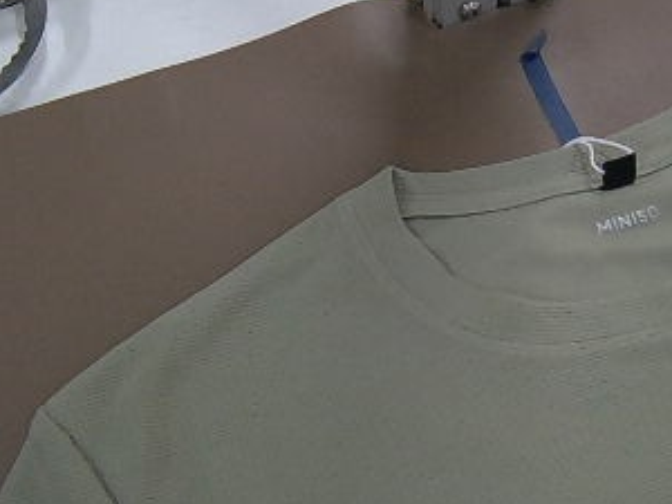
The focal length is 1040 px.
- What is the depth value of the spot at column 164, row 153?
- 46.3 cm
- How far back from the lens is the spot at column 614, row 265?
- 40.4 cm
- Let me know the depth of the spot at column 498, row 122.
- 45.2 cm
- So how far away from us is the spot at column 77, row 314 in this picture?
- 42.0 cm
- Depth of the spot at column 399, row 390 from the viewer?
- 38.3 cm
- Straight-line distance, the spot at column 173, row 352 to the spot at column 498, row 122?
- 17.1 cm
- How far away from the viewer does the spot at column 70, row 207 sit?
- 45.1 cm
- Range to the spot at column 173, row 352?
- 40.4 cm
